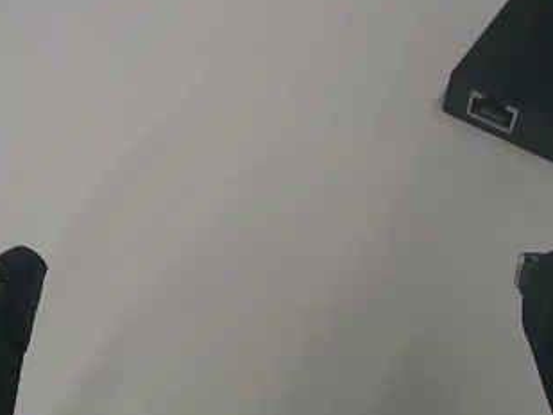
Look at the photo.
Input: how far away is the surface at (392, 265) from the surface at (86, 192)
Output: 9.1 centimetres.
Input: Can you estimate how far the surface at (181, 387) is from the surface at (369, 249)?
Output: 6.0 centimetres.
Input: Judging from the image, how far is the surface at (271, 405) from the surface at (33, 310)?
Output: 8.0 centimetres.
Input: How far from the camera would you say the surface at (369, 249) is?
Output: 18.9 centimetres.
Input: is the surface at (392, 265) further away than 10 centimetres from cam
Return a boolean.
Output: True
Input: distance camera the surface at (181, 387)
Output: 17.1 centimetres.
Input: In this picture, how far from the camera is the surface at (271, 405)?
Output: 16.6 centimetres.
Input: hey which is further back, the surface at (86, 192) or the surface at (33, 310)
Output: The surface at (86, 192).
